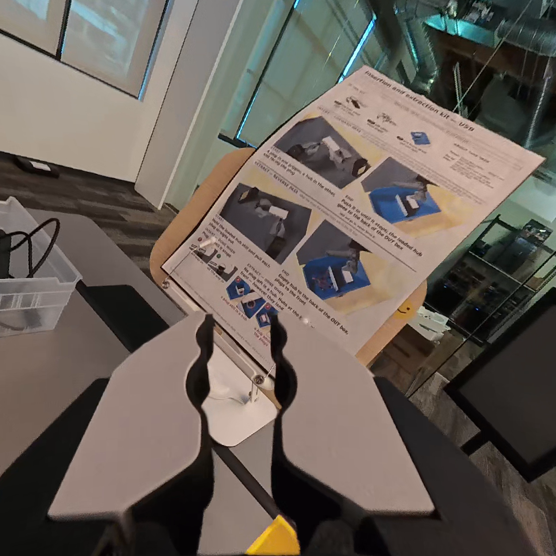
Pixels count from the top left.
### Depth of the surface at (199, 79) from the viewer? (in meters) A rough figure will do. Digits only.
3.2

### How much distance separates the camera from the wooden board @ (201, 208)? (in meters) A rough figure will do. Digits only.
0.5

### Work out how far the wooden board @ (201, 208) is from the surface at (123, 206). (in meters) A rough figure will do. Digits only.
2.9

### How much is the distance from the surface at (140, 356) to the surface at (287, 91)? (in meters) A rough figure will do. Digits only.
5.2

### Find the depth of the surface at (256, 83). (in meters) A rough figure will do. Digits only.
4.3

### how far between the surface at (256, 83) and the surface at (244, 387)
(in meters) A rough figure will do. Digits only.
4.3

